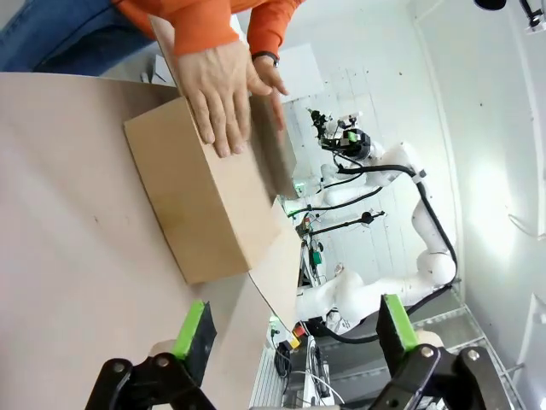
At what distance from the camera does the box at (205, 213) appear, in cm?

38.2 cm

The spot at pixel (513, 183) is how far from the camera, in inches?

87.6 in

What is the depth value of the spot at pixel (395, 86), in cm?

292.6 cm

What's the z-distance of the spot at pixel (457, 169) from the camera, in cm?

310.4 cm

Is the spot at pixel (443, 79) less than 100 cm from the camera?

No

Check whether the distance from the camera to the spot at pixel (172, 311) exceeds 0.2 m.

Yes

